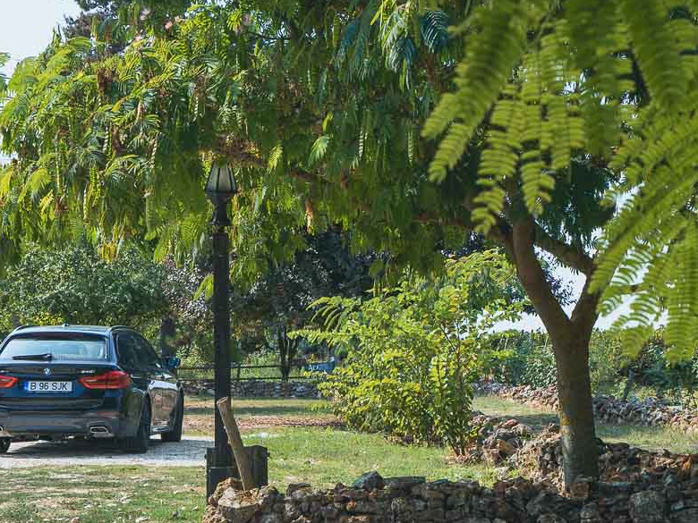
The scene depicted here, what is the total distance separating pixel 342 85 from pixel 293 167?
1.31 metres

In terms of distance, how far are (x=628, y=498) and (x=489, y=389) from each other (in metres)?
20.7

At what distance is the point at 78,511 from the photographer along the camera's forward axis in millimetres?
13268

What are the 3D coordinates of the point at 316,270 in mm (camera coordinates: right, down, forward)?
(-928, 249, 35524)

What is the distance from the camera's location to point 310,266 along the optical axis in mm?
35394

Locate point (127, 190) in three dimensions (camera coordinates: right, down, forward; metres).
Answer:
(-1.76, -0.56, 9.98)

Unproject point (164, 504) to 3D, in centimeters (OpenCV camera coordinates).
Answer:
(-201, 264, 1369)

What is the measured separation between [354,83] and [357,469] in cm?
814

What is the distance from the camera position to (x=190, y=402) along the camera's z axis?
32669 mm

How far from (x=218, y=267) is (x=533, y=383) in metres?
20.3

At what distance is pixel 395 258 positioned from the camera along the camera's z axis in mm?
11318

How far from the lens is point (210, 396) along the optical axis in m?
34.2

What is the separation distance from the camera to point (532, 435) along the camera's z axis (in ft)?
59.1

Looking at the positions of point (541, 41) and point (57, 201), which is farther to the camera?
point (57, 201)

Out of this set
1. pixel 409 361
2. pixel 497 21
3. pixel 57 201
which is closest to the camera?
pixel 497 21

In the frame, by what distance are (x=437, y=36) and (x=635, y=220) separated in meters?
5.66

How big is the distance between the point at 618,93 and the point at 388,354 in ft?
55.3

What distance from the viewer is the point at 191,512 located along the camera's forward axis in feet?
42.8

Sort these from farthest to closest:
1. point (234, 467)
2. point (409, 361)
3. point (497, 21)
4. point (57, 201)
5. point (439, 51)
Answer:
point (409, 361), point (234, 467), point (57, 201), point (439, 51), point (497, 21)

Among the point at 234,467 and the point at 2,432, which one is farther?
the point at 2,432

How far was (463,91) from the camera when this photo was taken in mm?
1343

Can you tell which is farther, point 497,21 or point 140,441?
point 140,441

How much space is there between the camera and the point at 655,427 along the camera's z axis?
2276 centimetres
